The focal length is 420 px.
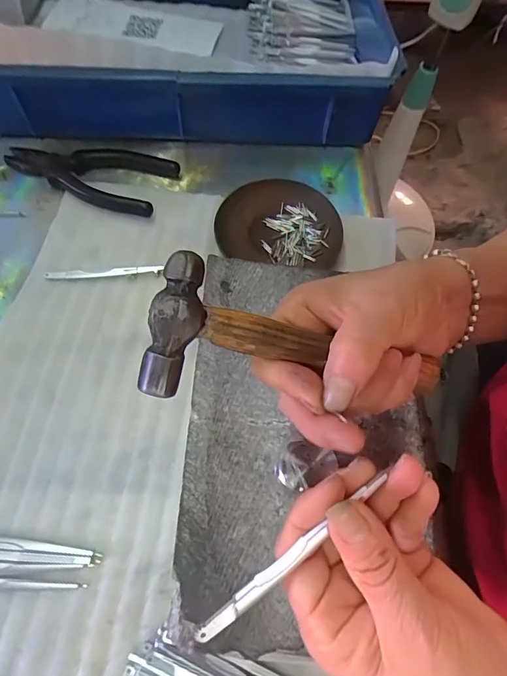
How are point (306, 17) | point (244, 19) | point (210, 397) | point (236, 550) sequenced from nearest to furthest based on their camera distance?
point (236, 550) → point (210, 397) → point (306, 17) → point (244, 19)

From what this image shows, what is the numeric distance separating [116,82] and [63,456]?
32.8cm

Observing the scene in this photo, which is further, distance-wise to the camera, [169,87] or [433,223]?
[433,223]

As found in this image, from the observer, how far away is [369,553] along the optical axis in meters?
0.169

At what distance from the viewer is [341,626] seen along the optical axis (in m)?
0.174

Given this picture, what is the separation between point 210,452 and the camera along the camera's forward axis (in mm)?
262

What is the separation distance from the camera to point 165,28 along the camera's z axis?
21.62 inches

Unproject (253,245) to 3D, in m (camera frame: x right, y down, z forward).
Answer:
(0.000, -0.087, 0.397)

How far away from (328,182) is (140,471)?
336 mm

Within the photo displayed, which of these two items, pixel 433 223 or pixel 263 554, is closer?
pixel 263 554

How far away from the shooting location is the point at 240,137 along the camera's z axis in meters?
0.437

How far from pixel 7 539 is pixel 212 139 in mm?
398

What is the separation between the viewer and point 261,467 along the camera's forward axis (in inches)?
10.22

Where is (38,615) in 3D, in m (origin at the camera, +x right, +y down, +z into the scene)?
(-0.137, 0.177, 0.269)

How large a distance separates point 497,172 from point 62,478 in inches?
51.10

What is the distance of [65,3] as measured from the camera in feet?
1.818

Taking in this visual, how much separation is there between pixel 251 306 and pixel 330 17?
46.1cm

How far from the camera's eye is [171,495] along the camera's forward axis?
0.990 ft

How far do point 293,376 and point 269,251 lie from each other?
221 millimetres

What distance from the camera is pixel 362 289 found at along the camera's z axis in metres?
0.209

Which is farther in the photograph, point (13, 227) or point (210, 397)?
point (13, 227)

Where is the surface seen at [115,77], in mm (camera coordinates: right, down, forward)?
(-124, -234, 380)

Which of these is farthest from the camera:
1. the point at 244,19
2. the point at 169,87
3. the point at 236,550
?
the point at 244,19
